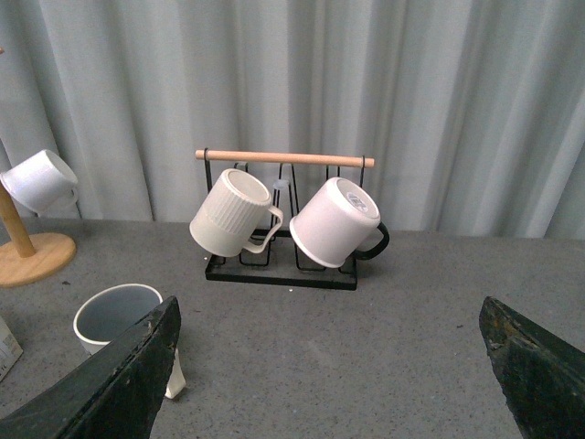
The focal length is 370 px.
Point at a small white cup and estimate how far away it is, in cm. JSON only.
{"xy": [43, 180], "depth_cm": 51.1}
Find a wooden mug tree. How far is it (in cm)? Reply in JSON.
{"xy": [31, 258], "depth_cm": 57.9}
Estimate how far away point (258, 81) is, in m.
0.584
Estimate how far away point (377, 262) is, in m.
0.603
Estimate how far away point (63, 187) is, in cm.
53.2
